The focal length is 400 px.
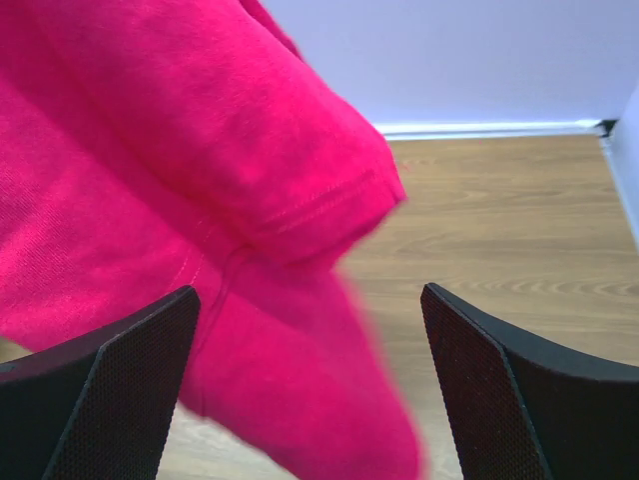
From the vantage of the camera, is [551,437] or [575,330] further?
[575,330]

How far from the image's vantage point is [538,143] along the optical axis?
2.115ft

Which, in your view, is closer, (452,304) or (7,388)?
(7,388)

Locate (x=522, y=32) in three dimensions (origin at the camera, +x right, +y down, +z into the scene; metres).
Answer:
(0.294, -0.307, 0.570)

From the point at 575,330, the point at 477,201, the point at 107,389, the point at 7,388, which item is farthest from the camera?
the point at 477,201

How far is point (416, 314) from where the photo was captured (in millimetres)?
506

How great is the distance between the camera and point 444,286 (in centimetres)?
52.2

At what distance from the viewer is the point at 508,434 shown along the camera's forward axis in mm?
82

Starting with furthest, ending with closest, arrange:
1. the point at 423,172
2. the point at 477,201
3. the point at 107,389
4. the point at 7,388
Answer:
1. the point at 423,172
2. the point at 477,201
3. the point at 107,389
4. the point at 7,388

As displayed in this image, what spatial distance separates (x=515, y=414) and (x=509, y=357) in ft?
0.04

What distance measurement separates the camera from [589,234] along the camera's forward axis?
1.744ft

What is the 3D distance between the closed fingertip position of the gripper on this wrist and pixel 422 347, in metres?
0.37

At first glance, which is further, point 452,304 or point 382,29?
point 382,29

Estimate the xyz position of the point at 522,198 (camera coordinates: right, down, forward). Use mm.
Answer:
(300, -66, 584)

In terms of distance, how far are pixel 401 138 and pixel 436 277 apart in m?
0.29

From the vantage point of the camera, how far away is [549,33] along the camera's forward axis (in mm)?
566

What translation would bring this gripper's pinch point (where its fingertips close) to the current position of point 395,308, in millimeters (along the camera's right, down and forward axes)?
(102, 66, 367)

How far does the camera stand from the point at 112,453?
0.09 meters

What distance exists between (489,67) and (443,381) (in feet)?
2.07

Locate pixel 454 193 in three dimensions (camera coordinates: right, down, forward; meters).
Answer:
(0.207, -0.077, 0.611)

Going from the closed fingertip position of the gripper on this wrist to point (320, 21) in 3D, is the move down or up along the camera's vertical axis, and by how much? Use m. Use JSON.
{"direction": "up", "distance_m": 0.360}

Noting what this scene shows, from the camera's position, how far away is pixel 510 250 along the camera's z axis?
1.763 ft

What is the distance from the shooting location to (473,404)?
0.10m

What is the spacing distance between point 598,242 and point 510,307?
0.16 meters

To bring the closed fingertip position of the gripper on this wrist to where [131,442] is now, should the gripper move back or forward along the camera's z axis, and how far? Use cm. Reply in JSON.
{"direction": "back", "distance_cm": 5.0}

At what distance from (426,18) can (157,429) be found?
0.63 metres

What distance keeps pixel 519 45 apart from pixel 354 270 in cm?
41.9
